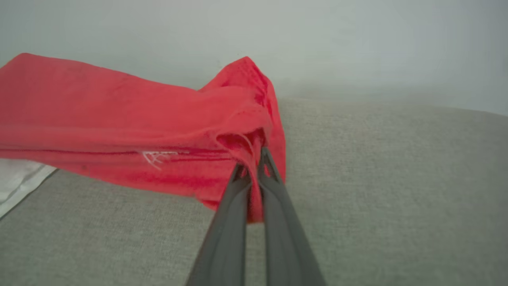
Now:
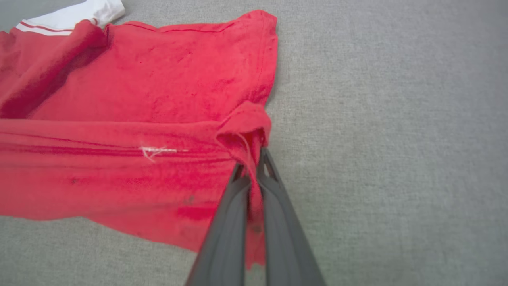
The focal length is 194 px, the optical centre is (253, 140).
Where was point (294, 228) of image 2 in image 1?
on the gripper
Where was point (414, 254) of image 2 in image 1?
out of view
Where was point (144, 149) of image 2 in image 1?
moved
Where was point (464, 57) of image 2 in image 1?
out of view
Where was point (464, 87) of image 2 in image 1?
out of view
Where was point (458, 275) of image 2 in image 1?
out of view
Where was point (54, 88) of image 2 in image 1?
out of view
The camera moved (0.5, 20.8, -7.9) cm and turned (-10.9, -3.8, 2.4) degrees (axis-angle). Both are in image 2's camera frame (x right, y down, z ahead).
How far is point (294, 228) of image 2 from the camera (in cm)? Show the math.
Match in image 1: it moves with the camera, so can't triangulate
Estimated depth ≈ 6.1 cm
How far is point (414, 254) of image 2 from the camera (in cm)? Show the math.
Match in image 1: out of view, so can't triangulate
Estimated depth ≈ 12.8 cm
